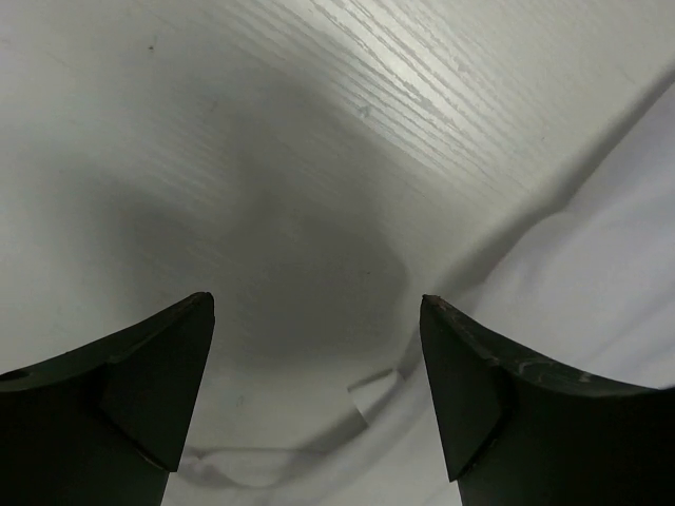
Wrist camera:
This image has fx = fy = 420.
Q: to reach the white cloth located at column 582, row 292 do the jaws go right? Yes or no?
A: Yes
Q: how far forward must the claw go to be level with the white cloth located at column 582, row 292
A: Roughly 0.7 inches
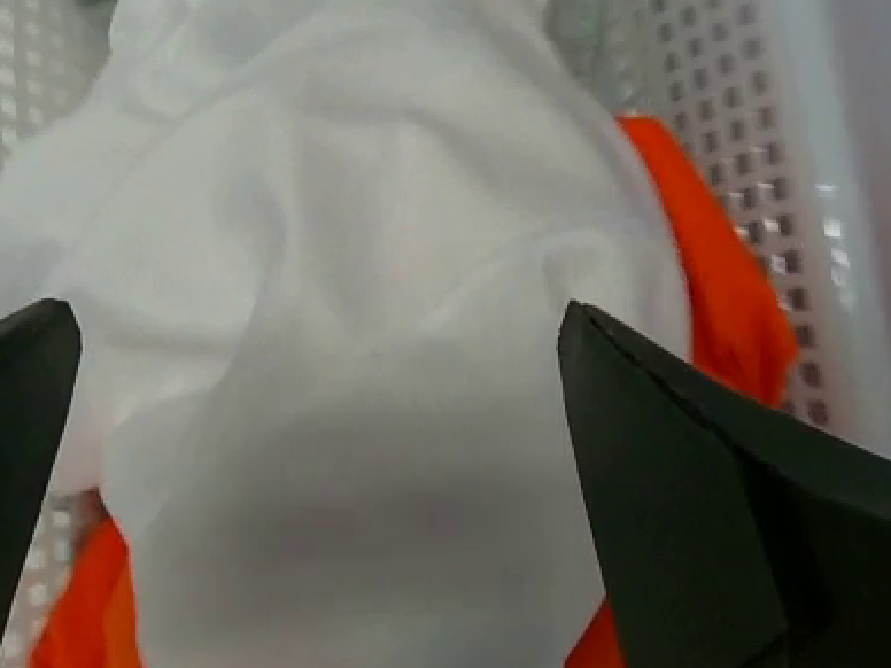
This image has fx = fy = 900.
Q: how far forward must the claw go to be level with the white cloth located at column 331, row 196
A: Roughly 2.8 inches
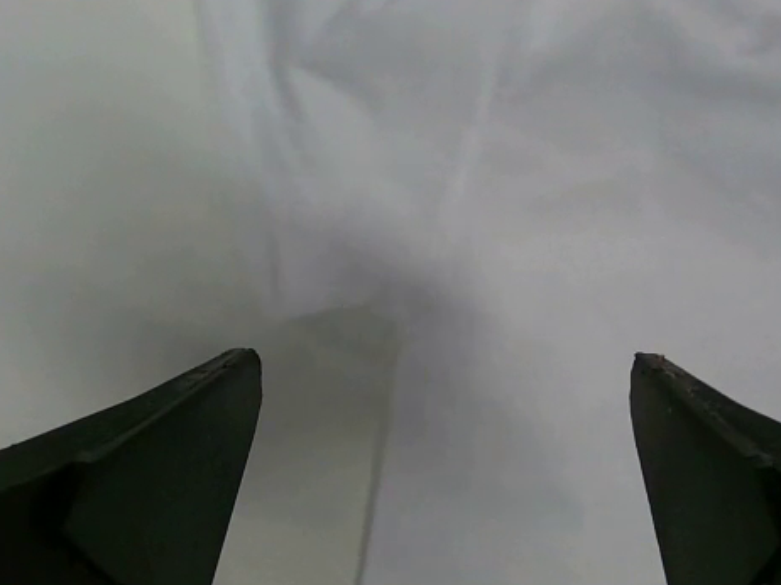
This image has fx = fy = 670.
Q: how far forward must the claw go to be level with the white cloth located at column 577, row 132
A: Roughly 5.0 inches
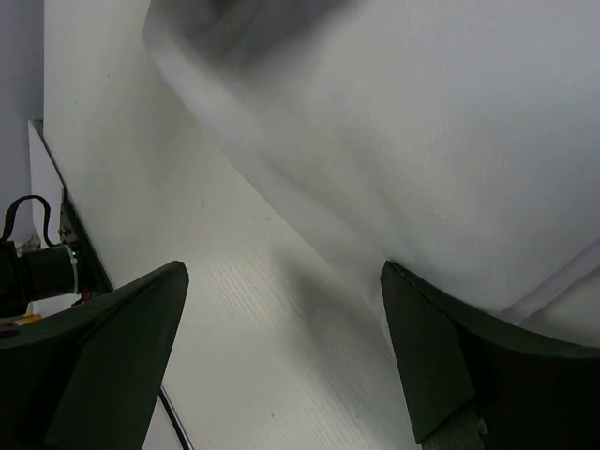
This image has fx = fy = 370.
Q: how far forward must the claw go to be level with the cloth located at column 417, row 133
A: Roughly 1.2 inches
